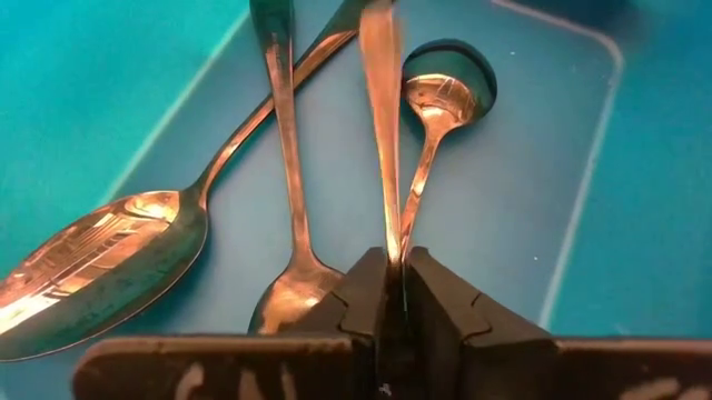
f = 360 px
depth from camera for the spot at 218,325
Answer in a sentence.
From where the picture was taken, the spot at 218,325 is about 124 millimetres away.
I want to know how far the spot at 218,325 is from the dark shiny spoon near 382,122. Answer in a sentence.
The spot at 218,325 and the dark shiny spoon near 382,122 sit about 94 millimetres from each other.
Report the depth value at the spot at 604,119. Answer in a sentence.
Relative to the camera, the spot at 604,119 sits at a depth of 150 millimetres.
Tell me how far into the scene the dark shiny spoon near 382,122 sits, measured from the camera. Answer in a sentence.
Relative to the camera, the dark shiny spoon near 382,122 sits at a depth of 138 millimetres.
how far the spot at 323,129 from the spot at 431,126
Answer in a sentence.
The actual distance between the spot at 323,129 and the spot at 431,126 is close to 44 millimetres.
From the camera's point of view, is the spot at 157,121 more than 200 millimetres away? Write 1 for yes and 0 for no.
0
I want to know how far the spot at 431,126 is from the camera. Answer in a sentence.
From the viewpoint of this photo, the spot at 431,126 is 135 millimetres away.
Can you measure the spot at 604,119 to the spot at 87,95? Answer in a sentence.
A straight line from the spot at 604,119 to the spot at 87,95 would be 211 millimetres long.
